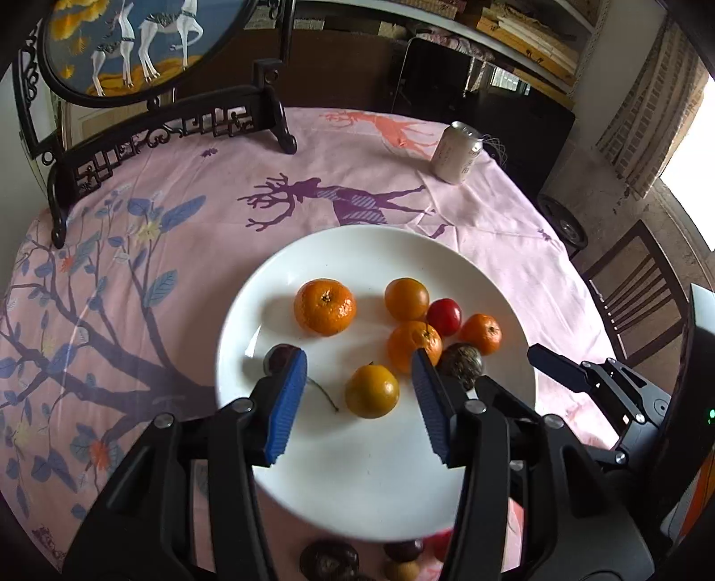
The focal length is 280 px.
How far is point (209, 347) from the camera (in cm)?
18.8
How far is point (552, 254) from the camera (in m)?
0.346
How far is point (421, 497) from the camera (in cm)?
15.0
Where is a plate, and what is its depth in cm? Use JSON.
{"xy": [358, 479], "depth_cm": 15.5}
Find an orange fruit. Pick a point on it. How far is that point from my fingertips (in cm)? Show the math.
Where the fingertips would meet: pixel (357, 355), depth ≈ 13.1 cm
Orange fruit: pixel (324, 305), depth ≈ 18.9 cm
Ahead = object depth − fingertip depth = 18.9 − 13.1 = 5.8 cm
Right of the fingertips ≈ -2.3 cm
Down from the fingertips ≈ -2.0 cm
Total distance = √(ahead² + right² + down²) = √(5.8² + (-2.3)² + (-2.0)²) = 6.6 cm
